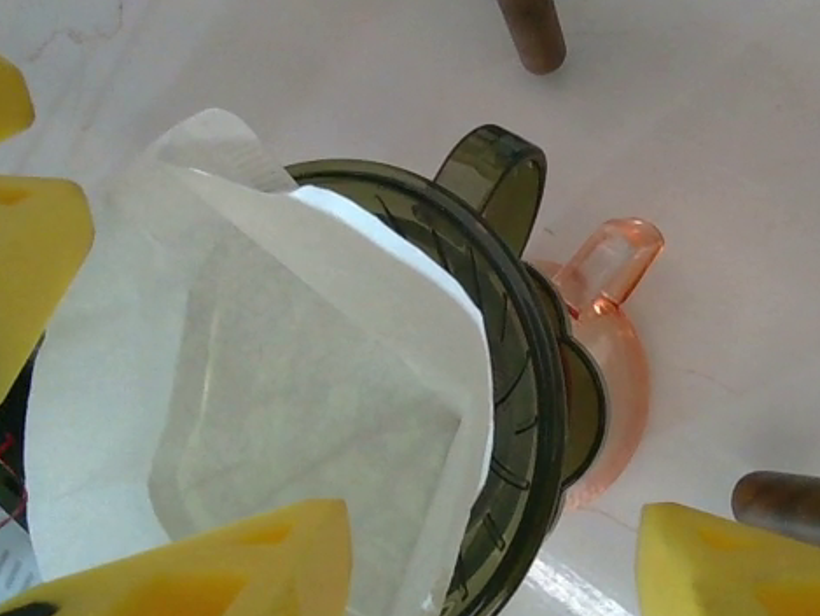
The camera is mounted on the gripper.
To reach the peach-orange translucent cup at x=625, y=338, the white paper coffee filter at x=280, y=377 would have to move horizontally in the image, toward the right.
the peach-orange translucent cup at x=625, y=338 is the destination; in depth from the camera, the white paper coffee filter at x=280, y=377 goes farther
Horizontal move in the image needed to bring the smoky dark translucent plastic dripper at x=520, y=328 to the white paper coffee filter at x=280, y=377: left.
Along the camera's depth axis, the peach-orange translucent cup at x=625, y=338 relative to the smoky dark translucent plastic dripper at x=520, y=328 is farther.
